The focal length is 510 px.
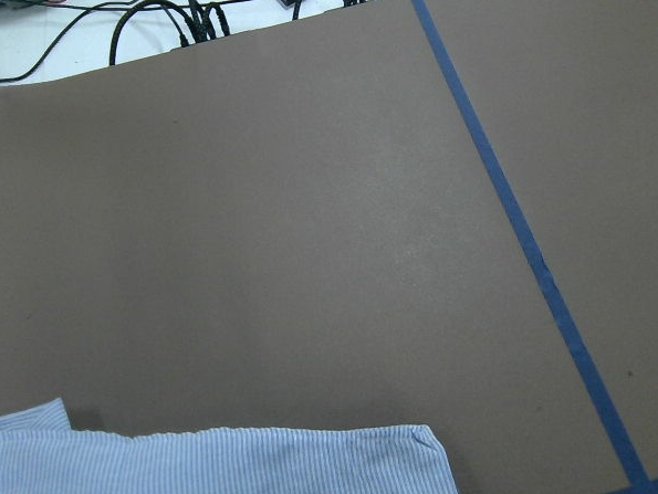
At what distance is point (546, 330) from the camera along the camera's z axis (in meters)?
0.30

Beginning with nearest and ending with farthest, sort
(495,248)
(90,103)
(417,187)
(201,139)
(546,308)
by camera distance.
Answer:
(546,308) < (495,248) < (417,187) < (201,139) < (90,103)

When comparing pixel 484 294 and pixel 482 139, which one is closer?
pixel 484 294

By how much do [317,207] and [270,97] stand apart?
0.11m

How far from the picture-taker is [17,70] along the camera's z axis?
604 millimetres

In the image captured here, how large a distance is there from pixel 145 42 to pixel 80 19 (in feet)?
0.35

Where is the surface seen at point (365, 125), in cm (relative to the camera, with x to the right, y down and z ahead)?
(2.7, -9.0, 37.8)

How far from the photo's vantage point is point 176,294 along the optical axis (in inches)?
13.03

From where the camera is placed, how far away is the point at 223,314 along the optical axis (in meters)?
0.32

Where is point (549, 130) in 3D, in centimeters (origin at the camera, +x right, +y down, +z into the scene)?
(15.5, -8.2, 36.0)

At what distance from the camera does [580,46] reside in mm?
391

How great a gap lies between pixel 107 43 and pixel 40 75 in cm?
8.5

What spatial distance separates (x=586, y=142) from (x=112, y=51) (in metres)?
0.40

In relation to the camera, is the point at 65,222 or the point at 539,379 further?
the point at 65,222

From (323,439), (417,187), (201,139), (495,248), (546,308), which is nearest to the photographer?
(323,439)

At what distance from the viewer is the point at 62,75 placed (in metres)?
0.59

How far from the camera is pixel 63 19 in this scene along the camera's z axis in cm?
63.5

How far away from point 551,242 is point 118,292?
0.918 feet

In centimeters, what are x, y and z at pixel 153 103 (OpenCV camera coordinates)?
(-14.1, -11.5, 41.0)

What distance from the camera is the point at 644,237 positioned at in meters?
0.32

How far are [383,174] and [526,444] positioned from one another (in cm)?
19.1

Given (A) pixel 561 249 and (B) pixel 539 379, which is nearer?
(B) pixel 539 379

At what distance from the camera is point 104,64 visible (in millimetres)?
592
